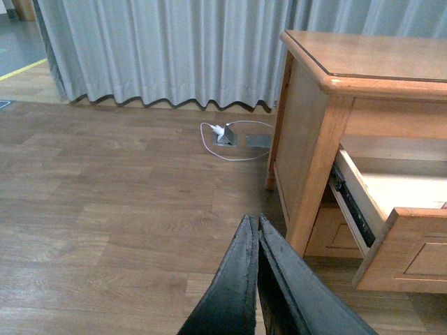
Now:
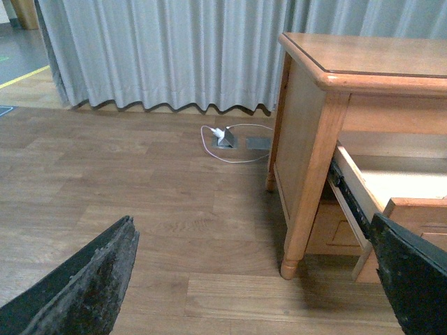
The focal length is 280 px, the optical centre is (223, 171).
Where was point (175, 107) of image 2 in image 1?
[175, 103]
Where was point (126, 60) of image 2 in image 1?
[125, 55]
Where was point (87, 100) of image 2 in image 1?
[86, 95]
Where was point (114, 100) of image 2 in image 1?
[113, 95]
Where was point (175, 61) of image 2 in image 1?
[175, 56]
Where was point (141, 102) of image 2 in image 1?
[140, 97]
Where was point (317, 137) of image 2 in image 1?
[319, 140]
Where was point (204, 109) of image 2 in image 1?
[204, 105]
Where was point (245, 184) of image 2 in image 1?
[245, 183]
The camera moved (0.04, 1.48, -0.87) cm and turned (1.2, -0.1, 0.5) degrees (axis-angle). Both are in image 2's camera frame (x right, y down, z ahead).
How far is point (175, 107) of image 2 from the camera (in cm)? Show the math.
In image 1: (175, 103)
Lens distortion: small
With the camera's turn undone = (175, 103) rotated by (-1.2, 0.1, -0.5) degrees = (175, 110)
Parallax in y = 110 - 107 = 3 px, too small to triangulate
Depth by eye ≈ 154.0 cm
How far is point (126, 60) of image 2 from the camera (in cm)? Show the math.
In image 1: (125, 55)
Lens distortion: small
With the camera's turn undone = (125, 55) rotated by (-1.2, 0.1, -0.5) degrees = (125, 63)
Parallax in y = 63 - 60 = 3 px, too small to triangulate
Depth by eye ≈ 142.9 cm
